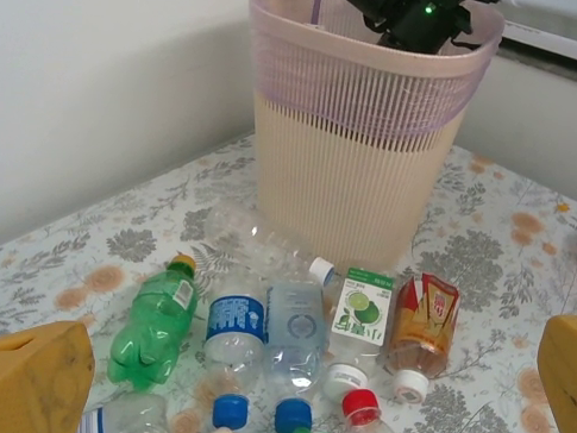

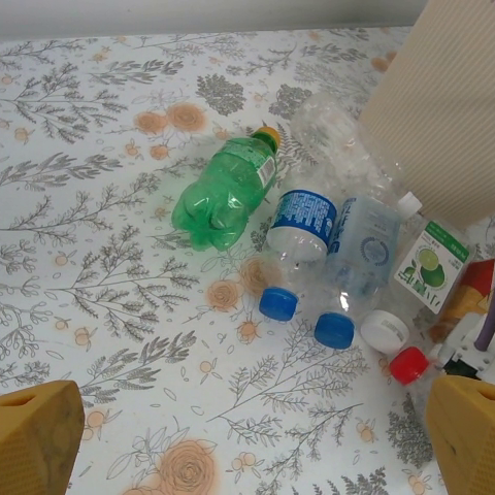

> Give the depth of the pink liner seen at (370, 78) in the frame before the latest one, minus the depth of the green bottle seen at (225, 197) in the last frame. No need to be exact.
0.08 m
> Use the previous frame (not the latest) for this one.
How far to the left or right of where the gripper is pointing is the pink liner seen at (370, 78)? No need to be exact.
0.05 m to the right
